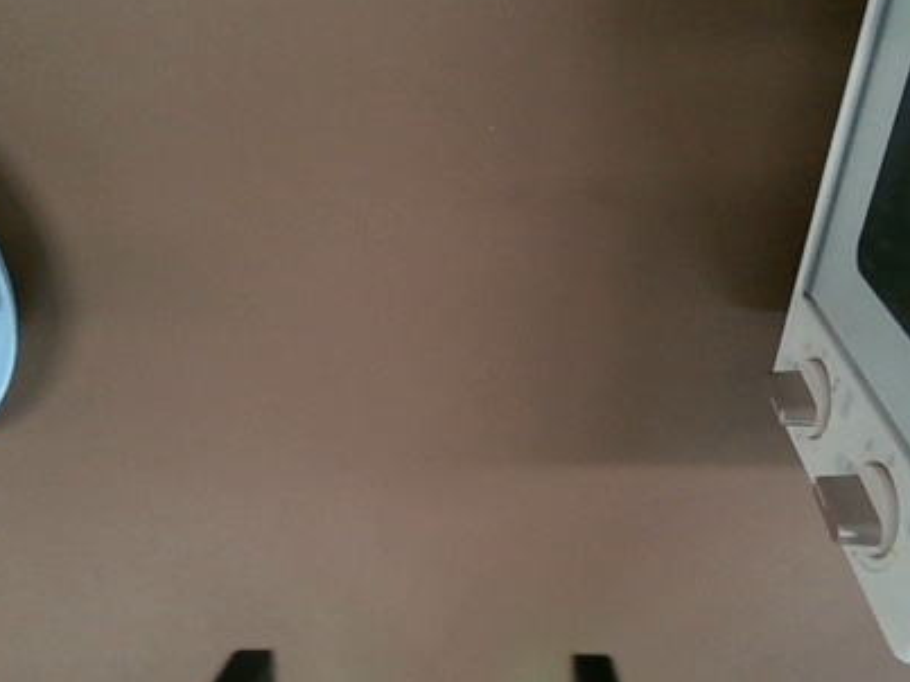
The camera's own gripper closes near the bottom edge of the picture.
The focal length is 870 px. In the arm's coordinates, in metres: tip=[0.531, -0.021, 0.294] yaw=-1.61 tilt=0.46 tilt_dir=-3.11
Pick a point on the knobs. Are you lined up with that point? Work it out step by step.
Knobs: at (850, 511)
Going straight down, the gripper lands at: (443, 140)
Offset right in the picture ≈ 0.153 m
Offset up in the picture ≈ -0.097 m
Picture right, in the arm's axes = (cos(yaw), sin(yaw)) = (cos(-1.61), sin(-1.61)) = (-0.039, -0.999)
Picture up, in the arm's axes = (-sin(yaw), cos(yaw)) = (0.999, -0.039)
Move = offset right × picture right + offset up × picture up = 0.153 × (-0.039, -0.999) + (-0.097) × (0.999, -0.039) = (-0.103, -0.149) m
Target = tip + move = (0.531, -0.021) + (-0.103, -0.149) = (0.428, -0.170) m
Length of the move = √((-0.103)² + (-0.149)²) = 0.181 m
Lined up (within 0.02 m)? 0.181 ≥ 0.02, so no
